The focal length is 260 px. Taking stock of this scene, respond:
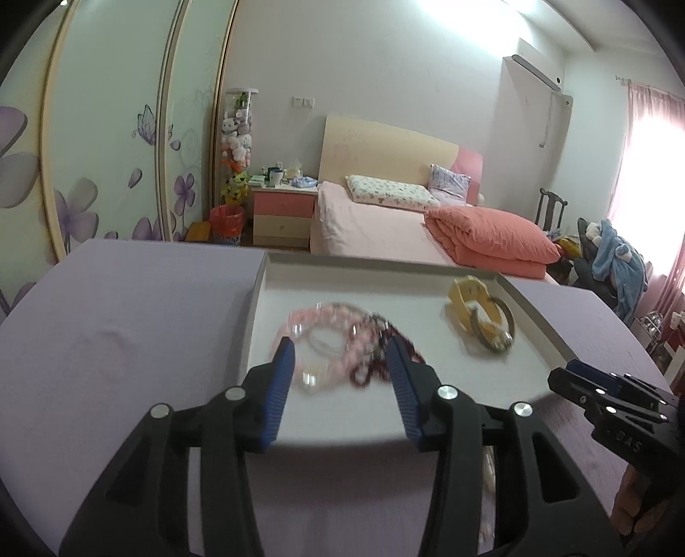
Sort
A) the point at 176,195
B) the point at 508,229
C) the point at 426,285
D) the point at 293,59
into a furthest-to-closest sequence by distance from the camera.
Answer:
the point at 293,59 > the point at 176,195 > the point at 508,229 > the point at 426,285

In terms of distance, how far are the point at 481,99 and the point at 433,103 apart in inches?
21.85

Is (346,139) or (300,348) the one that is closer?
(300,348)

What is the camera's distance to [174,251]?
0.311m

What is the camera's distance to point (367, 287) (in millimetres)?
305

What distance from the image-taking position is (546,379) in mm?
206

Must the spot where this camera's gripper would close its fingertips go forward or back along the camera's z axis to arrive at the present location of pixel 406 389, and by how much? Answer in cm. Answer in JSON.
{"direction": "back", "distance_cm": 4.4}

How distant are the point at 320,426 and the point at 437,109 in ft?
7.966

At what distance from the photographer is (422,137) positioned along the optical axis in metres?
1.897

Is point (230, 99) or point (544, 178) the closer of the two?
point (230, 99)

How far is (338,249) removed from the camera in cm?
110.2

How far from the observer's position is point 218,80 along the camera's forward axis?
141.8 centimetres

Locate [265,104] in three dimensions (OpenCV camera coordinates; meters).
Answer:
(-0.590, -1.356, 1.657)

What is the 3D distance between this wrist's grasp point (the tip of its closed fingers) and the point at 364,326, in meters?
0.098

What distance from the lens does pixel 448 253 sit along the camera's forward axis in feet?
4.153

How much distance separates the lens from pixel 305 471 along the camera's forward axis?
0.126 metres

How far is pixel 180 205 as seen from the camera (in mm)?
1372

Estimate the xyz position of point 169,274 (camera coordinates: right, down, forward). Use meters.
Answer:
(-0.206, -0.006, 0.266)

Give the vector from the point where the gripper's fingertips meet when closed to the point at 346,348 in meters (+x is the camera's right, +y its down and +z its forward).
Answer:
(0.005, 0.021, 0.080)

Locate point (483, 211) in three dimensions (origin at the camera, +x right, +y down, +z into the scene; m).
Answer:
(0.763, -0.363, 1.239)

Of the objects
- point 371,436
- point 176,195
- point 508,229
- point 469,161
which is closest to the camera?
point 371,436

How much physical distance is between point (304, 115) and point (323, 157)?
0.388 m

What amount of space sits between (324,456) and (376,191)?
174.5 centimetres

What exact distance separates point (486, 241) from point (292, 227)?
4.317ft

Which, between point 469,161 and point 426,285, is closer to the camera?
point 426,285

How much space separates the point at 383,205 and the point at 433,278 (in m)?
1.486

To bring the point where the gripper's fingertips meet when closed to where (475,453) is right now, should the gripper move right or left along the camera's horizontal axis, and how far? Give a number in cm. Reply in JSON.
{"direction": "right", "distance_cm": 3.3}
